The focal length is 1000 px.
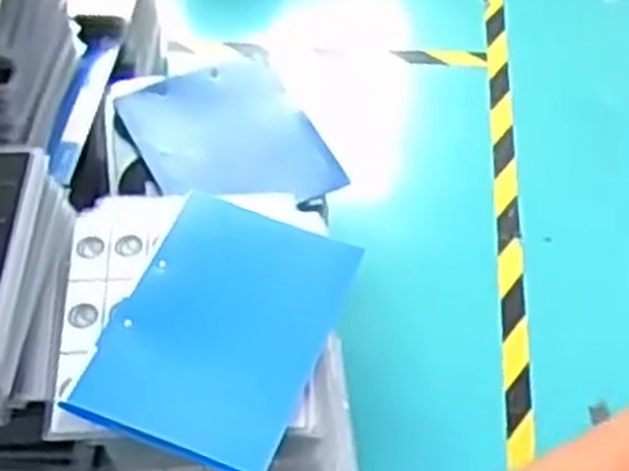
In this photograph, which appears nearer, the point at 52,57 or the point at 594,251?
the point at 52,57

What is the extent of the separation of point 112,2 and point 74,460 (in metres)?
0.775

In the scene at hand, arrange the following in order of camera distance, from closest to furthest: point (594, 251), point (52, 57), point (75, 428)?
point (75, 428)
point (52, 57)
point (594, 251)

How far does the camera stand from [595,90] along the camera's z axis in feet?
6.015

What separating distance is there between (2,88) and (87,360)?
0.413 metres

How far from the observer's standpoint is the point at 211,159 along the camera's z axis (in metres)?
1.443

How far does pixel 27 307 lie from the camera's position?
106.9cm

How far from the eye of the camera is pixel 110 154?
1.439 m

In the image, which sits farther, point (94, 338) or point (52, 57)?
point (52, 57)

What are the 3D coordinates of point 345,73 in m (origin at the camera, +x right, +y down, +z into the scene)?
(0.060, -0.309, 1.912)

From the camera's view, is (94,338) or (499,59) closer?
(94,338)

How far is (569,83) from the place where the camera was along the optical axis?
183.7 centimetres

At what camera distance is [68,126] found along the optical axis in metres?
1.455

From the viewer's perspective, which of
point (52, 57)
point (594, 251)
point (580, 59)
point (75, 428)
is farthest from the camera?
point (580, 59)

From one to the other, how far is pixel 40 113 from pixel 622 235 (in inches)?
36.52

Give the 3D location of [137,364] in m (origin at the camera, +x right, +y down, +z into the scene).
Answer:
(-0.192, 0.140, 1.088)

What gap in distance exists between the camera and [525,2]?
200.0 cm

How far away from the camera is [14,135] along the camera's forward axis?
4.386 feet

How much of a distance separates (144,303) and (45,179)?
18.3cm

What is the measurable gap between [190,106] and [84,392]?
56.5 centimetres

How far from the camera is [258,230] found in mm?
1165

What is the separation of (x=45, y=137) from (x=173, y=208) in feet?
0.898

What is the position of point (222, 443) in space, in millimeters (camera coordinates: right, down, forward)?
(-96, 215, 1036)
